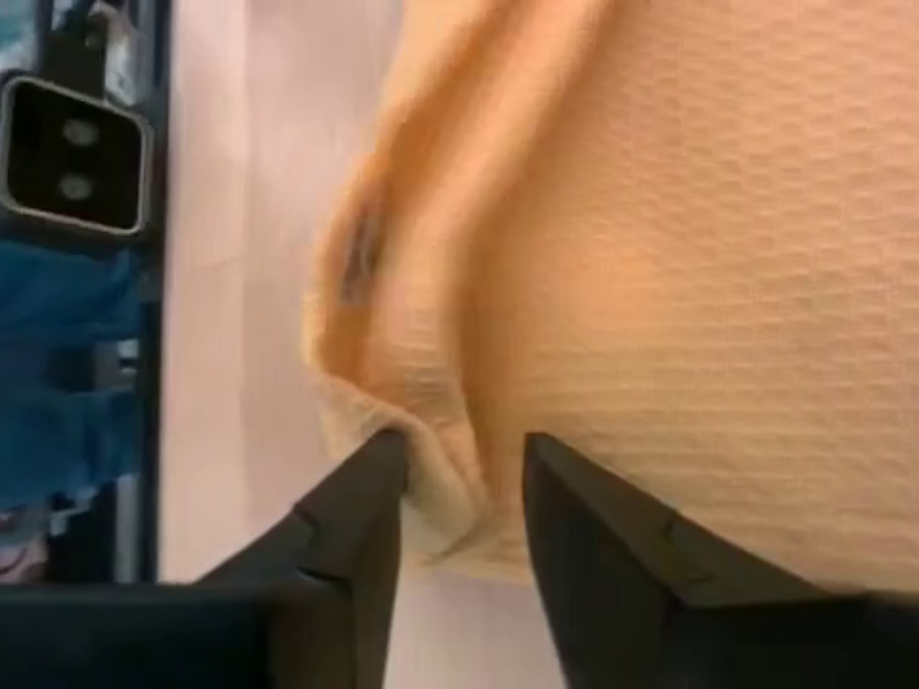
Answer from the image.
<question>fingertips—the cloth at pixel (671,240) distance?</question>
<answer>50 millimeters</answer>
